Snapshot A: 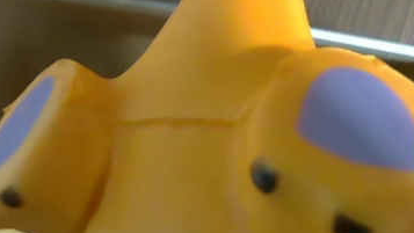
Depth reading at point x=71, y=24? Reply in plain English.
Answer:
Point x=71, y=24 has a depth from the camera of 24.0 centimetres.
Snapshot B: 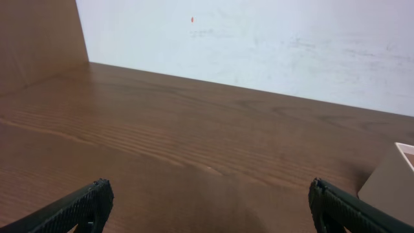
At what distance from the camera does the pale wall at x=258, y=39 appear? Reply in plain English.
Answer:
The depth of the pale wall at x=258, y=39 is 53.6 centimetres.
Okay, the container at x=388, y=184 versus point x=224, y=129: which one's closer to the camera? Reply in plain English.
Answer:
Between point x=224, y=129 and the container at x=388, y=184, the nearer to the camera turns out to be the container at x=388, y=184.
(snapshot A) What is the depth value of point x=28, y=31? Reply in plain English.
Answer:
The z-distance from the camera to point x=28, y=31 is 24.8 centimetres.
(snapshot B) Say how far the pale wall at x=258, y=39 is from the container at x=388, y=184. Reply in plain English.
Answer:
From the pale wall at x=258, y=39 to the container at x=388, y=184 it is 41.0 centimetres.
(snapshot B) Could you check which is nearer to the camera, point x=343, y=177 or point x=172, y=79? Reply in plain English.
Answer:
Between point x=172, y=79 and point x=343, y=177, the nearer to the camera turns out to be point x=343, y=177.
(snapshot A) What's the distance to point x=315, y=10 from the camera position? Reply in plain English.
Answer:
Relative to the camera, point x=315, y=10 sits at a depth of 20.1 centimetres.
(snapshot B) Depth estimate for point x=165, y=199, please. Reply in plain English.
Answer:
In camera coordinates, point x=165, y=199 has a depth of 28.1 centimetres.
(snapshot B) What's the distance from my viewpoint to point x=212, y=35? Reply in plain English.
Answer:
The camera is separated from point x=212, y=35 by 55.9 centimetres.
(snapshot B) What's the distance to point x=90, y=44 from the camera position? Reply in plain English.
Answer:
The depth of point x=90, y=44 is 65.4 centimetres.
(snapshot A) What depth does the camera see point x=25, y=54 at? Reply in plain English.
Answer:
Looking through the camera, point x=25, y=54 is about 24.9 centimetres away.
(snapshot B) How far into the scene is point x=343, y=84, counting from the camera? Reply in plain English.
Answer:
From the lens, point x=343, y=84 is about 54.6 centimetres away.
